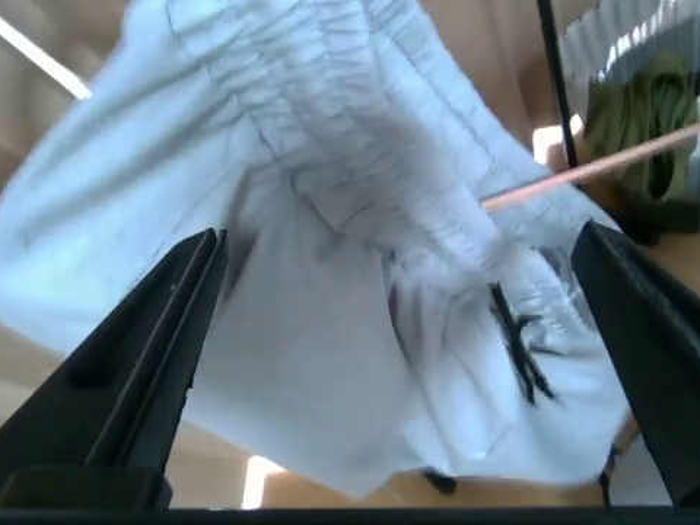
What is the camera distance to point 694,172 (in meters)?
0.86

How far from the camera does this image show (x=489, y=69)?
1.02 metres

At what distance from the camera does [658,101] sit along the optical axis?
2.420ft

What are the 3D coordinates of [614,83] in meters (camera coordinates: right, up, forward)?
(0.449, 0.304, 0.798)

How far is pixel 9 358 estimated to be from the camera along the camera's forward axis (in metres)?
0.69

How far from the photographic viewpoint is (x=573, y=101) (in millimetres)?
907

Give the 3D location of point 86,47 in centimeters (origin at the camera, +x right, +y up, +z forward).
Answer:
(-30.6, 25.0, 56.4)

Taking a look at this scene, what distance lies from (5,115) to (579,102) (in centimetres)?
90.4

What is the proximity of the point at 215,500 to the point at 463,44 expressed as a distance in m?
1.20

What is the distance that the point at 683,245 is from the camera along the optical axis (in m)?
1.07

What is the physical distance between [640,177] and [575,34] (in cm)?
32.2

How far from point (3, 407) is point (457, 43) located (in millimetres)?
995

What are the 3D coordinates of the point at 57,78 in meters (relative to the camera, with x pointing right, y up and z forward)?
(-0.334, 0.211, 0.556)

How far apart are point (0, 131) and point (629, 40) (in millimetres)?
1090

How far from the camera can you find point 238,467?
4.133 feet

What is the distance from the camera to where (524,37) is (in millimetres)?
1035

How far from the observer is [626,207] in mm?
1123
